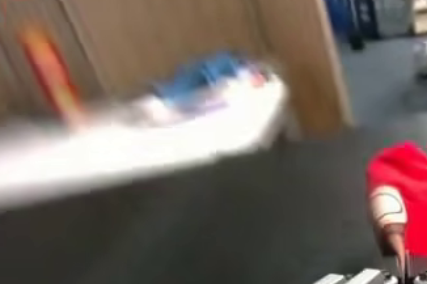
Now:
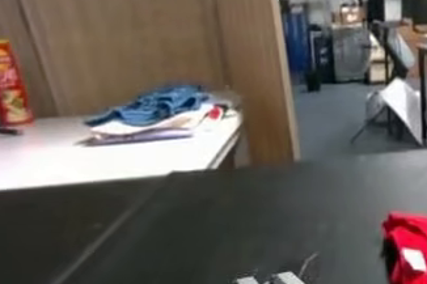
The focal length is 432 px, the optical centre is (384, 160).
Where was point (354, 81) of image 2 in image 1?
[399, 35]
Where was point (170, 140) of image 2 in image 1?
[214, 114]
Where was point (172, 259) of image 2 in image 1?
[215, 258]
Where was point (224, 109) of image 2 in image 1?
[266, 76]
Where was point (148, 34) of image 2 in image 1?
[183, 5]
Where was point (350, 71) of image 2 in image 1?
[394, 25]
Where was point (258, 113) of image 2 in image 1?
[303, 79]
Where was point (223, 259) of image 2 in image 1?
[274, 255]
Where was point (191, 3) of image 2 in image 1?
out of view
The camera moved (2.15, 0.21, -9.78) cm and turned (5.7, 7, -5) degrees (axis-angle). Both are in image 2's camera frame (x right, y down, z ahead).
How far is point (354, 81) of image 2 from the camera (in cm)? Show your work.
In image 1: (399, 35)
Lens distortion: small
With the camera's turn undone = (399, 35) rotated by (-5.7, -7, 5) degrees = (355, 80)
Disparity in x = 355 - 354 = 1 px, too small to triangulate
Depth by eye ≈ 626.0 cm
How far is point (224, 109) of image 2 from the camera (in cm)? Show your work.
In image 1: (266, 76)
Lens distortion: small
With the camera's turn undone = (266, 76) rotated by (-5.7, -7, 5) degrees = (216, 105)
Disparity in x = 216 - 224 = -8 px, too small to triangulate
Depth by eye ≈ 103.9 cm
